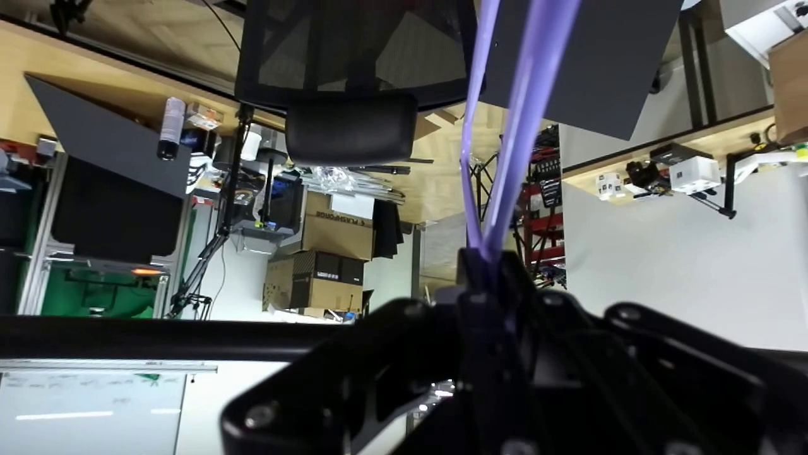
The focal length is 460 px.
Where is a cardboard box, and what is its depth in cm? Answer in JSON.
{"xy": [315, 279], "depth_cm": 365.5}
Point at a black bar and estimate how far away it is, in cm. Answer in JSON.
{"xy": [38, 337], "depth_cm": 22.3}
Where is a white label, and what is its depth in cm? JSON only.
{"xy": [175, 106], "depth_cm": 132.9}
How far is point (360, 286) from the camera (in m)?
3.975
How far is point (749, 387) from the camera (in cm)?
9.6
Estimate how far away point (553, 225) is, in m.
3.257
